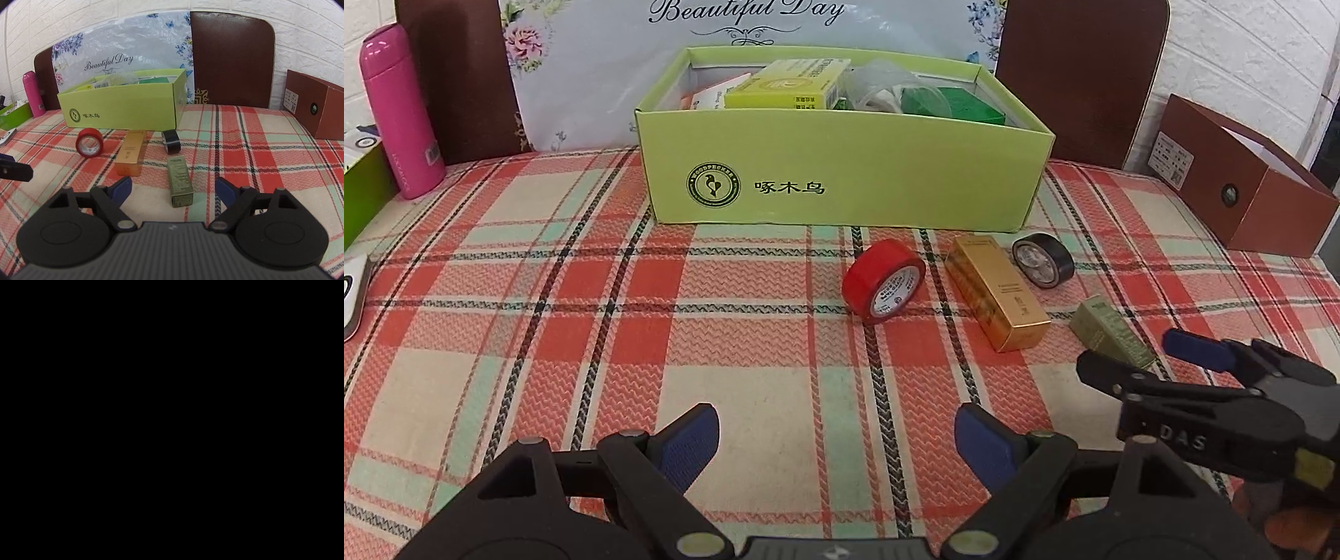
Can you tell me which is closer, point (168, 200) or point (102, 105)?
point (168, 200)

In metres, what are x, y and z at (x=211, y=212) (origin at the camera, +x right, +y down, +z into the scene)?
(0.041, 0.076, 0.153)

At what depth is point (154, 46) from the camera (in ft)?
1.16

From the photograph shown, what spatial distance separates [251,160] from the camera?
0.21 meters

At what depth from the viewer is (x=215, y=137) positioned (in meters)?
0.27

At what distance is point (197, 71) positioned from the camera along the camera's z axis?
370 millimetres

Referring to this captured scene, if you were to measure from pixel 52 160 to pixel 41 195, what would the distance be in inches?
3.43

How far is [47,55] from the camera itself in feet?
1.32

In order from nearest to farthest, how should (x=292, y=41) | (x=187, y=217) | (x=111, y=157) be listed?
(x=187, y=217)
(x=111, y=157)
(x=292, y=41)

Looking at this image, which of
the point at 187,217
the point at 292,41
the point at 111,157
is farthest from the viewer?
the point at 292,41

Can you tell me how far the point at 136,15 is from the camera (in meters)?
0.33

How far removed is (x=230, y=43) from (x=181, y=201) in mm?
358

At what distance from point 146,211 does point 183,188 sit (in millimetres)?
49

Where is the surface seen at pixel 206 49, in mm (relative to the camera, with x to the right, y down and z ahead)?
(84, -217, 335)

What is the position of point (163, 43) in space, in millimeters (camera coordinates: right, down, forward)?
(-23, -238, 345)

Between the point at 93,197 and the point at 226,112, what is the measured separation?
1.047ft

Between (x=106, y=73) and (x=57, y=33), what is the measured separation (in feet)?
0.97

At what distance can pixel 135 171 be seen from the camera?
7.84 inches

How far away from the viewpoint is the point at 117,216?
2.42 inches

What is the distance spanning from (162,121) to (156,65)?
18.8 cm

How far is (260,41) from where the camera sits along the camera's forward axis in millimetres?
292

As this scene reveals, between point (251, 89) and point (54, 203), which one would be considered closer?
point (54, 203)

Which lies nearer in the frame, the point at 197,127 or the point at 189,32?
the point at 197,127
